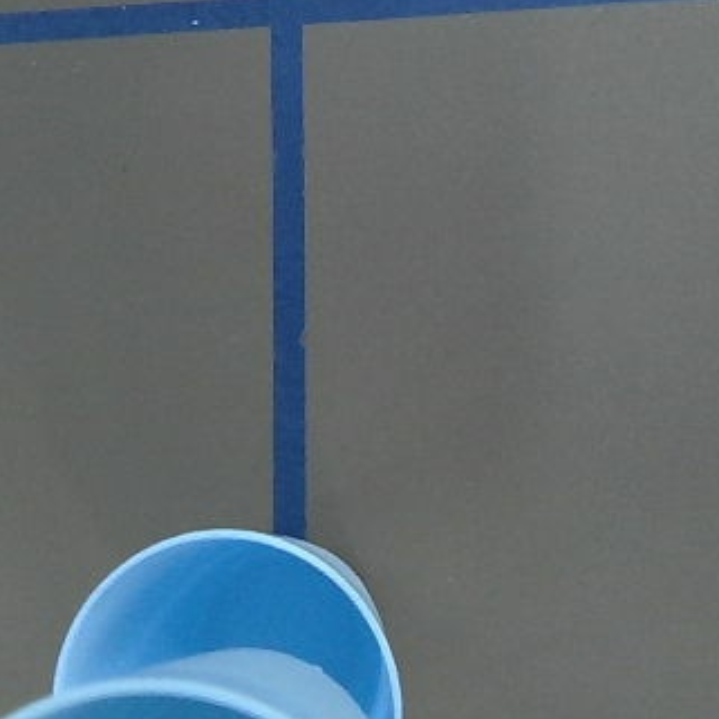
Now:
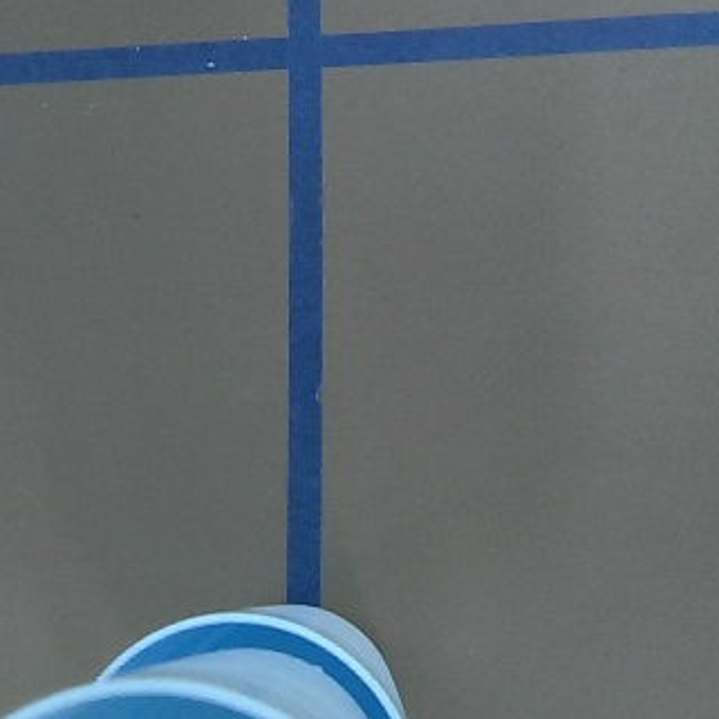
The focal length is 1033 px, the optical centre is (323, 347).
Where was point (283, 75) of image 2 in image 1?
[265, 32]
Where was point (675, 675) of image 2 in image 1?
[643, 601]
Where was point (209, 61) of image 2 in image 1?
[194, 19]
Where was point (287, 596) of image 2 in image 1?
[274, 529]
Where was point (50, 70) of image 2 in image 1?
[40, 30]
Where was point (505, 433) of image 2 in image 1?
[480, 373]
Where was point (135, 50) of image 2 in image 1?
[122, 9]
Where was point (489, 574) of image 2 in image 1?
[466, 508]
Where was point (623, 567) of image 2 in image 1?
[594, 500]
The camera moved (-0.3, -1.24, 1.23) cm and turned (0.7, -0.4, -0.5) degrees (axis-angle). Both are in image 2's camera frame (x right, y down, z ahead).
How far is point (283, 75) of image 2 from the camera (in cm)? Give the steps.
Match in image 1: (265, 32)
Lens distortion: small
With the camera's turn undone = (265, 32) rotated by (-0.7, 0.4, 0.5) degrees = (275, 45)
Parallax in y = 45 - 75 = -30 px
Pixels from centre = 45 - 347 = -302 px
Depth = (focal length * move down - pixels from centre * move ahead) / parallax = (1033 * (-1.24) - (-302) * 1.23) / (-30) = (-1280.92 - (-371.46)) / (-30) = -909.46 / (-30) = 30.3 cm
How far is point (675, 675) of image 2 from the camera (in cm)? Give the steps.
Match in image 1: (643, 601)
Lens distortion: small
With the camera's turn undone = (643, 601) rotated by (-0.7, 0.4, 0.5) degrees = (650, 618)
Parallax in y = 618 - 675 = -57 px
Pixels from centre = 618 - 347 = 271 px
Depth = (focal length * move down - pixels from centre * move ahead) / parallax = (1033 * (-1.24) - 271 * 1.23) / (-57) = (-1280.92 - 333.33) / (-57) = -1614.25 / (-57) = 28.3 cm
